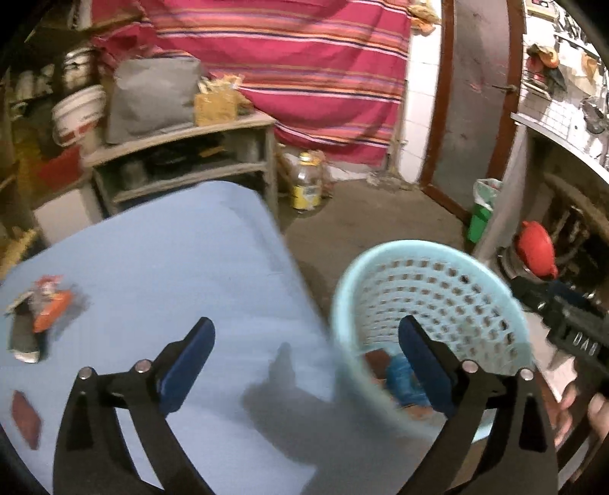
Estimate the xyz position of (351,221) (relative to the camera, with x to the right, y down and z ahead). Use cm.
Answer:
(25.7, -15.8, 125.9)

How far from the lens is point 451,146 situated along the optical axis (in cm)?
121.9

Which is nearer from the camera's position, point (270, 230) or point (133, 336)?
point (133, 336)

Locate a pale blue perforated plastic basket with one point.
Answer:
(437, 266)

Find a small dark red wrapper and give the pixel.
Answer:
[26,419]

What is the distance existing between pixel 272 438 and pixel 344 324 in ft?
0.371

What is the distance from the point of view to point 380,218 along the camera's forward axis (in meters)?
1.290

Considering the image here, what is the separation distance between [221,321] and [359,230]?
1.067 m

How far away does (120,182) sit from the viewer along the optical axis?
0.749 meters

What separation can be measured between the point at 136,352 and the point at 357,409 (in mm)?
216

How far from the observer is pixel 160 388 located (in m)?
0.056

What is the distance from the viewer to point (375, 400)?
5.39 inches

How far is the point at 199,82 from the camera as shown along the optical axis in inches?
25.91

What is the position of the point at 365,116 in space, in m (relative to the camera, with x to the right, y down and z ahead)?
(0.383, -0.842, 1.273)

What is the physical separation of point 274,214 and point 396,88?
1.160m

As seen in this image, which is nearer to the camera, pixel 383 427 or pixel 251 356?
pixel 383 427

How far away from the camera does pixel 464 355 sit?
0.896ft

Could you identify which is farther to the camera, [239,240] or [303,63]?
[303,63]

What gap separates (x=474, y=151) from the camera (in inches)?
42.29
